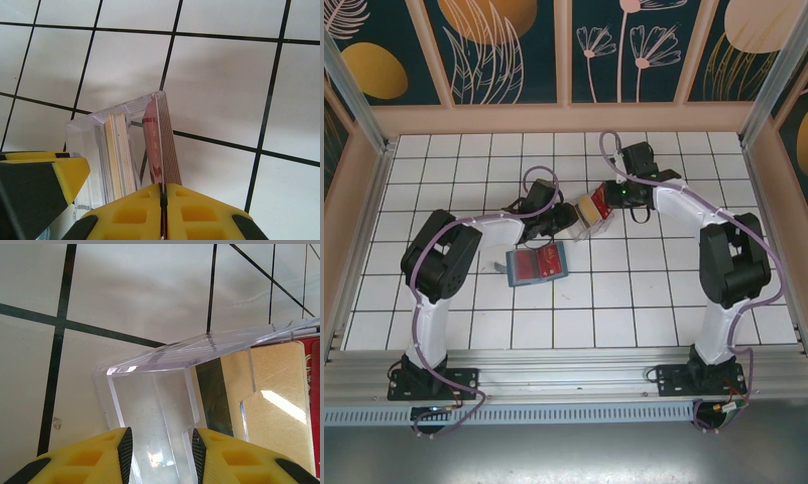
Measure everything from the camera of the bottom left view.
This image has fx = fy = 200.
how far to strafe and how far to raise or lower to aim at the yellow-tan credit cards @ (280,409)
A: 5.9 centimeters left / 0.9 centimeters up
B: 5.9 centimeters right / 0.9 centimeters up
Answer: B
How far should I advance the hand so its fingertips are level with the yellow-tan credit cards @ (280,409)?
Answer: 0.9 centimeters.
